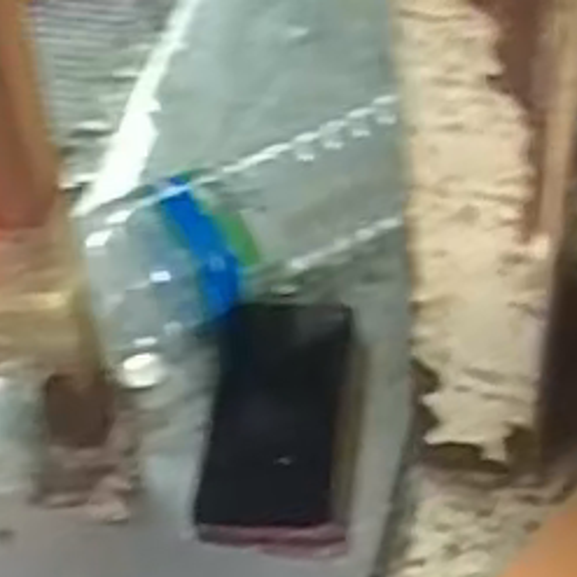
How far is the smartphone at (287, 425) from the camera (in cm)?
74.1
